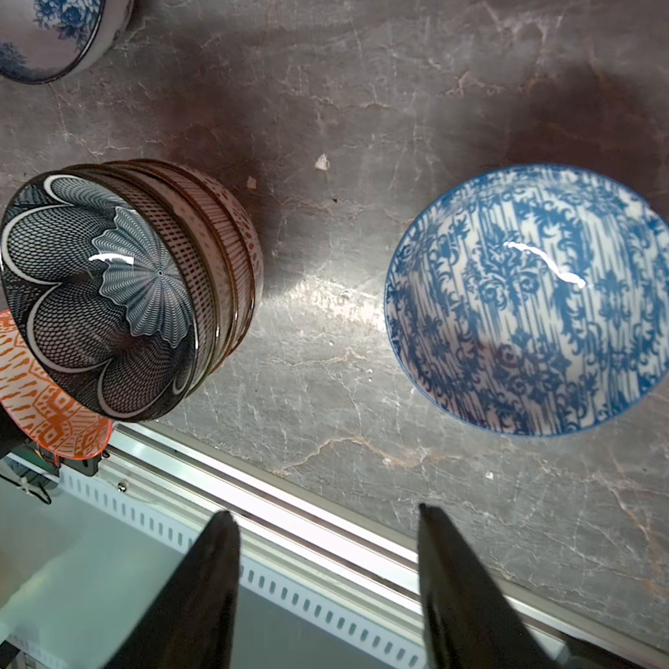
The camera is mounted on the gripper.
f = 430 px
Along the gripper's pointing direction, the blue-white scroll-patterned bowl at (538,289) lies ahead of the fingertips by 5.4 inches.
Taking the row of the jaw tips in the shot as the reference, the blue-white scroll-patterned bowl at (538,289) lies above it.
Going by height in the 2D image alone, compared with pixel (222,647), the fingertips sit higher.
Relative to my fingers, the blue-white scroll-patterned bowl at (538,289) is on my right.
